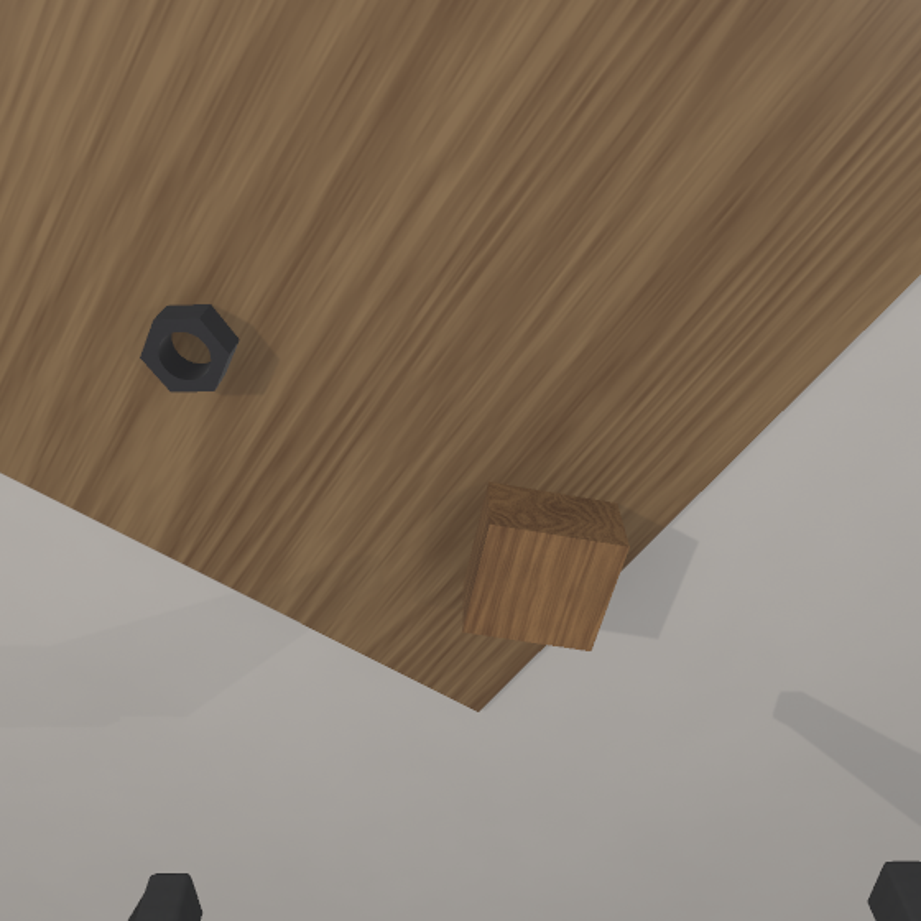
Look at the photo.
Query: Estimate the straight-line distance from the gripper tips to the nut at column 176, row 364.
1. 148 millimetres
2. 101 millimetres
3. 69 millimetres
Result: 1
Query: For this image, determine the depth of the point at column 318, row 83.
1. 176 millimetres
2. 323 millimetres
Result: 1
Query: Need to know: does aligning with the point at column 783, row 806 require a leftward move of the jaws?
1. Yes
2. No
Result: 2
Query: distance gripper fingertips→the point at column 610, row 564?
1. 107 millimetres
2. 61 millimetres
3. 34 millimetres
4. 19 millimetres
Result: 1
